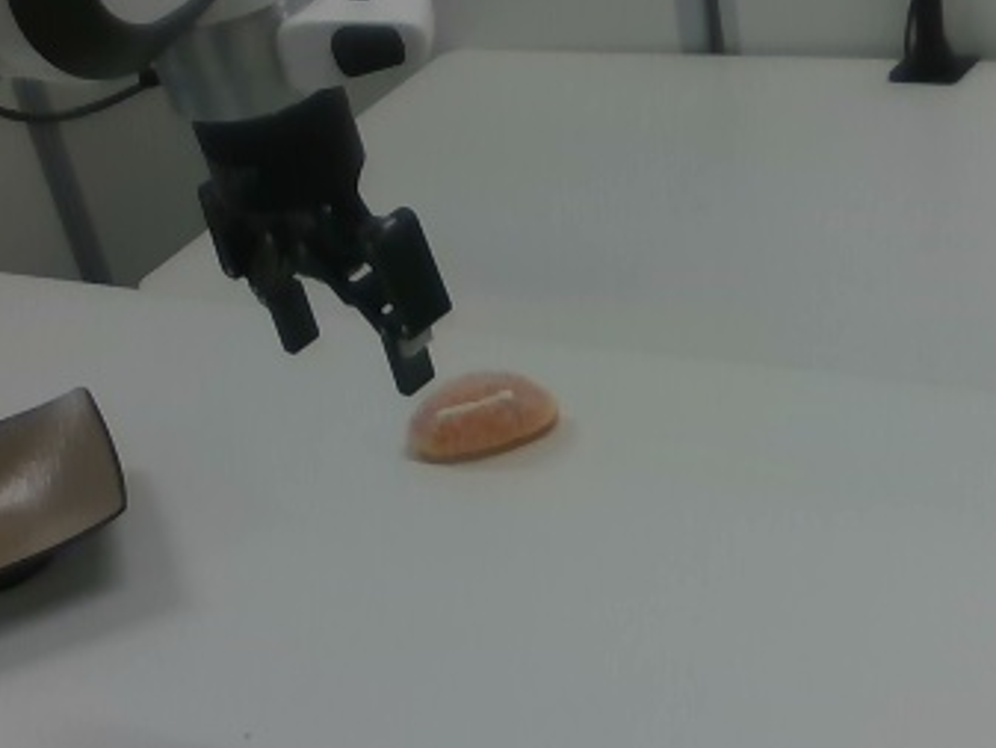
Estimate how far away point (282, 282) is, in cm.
95.7
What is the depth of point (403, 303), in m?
0.863
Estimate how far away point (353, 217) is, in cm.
87.3
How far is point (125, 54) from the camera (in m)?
0.727
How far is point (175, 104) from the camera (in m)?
0.831
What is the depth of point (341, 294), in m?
0.886
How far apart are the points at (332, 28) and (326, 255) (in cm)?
12.2
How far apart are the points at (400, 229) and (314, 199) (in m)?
0.043
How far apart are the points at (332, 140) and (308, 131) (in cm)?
1.5
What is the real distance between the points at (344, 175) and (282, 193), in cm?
3.2
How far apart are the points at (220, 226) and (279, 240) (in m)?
0.054
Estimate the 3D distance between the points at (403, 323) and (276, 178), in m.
0.092
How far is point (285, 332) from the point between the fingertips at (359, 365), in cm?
4.7
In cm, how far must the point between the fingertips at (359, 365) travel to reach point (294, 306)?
5.0
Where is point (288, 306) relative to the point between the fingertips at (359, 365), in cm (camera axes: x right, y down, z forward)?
-3.9, -3.2, 1.0
